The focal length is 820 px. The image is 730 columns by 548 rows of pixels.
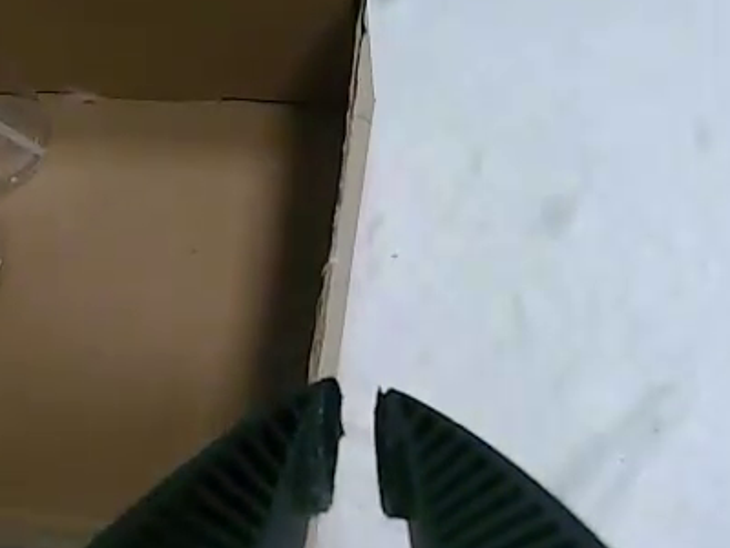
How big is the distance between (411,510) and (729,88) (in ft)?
0.714

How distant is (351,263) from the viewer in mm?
240

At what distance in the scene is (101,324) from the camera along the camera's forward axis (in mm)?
245

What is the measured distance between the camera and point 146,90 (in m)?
0.282

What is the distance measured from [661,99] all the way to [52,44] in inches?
7.77

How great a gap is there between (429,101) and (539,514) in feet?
0.641

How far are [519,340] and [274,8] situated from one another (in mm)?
119

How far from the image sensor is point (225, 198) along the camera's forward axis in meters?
0.264

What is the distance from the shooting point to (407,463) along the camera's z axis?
4.59 inches

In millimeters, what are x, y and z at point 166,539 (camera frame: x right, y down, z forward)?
(-23, 31, 98)

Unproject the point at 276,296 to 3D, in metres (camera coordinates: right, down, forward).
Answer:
(-0.026, 0.007, 0.246)

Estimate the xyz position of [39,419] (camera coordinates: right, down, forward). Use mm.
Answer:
(-90, 40, 232)

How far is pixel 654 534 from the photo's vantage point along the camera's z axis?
206mm

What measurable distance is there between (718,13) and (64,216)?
232 mm

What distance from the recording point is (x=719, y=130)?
26.3cm

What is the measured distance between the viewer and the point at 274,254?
25.2 centimetres

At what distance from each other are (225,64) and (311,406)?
166mm

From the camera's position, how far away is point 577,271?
0.794ft
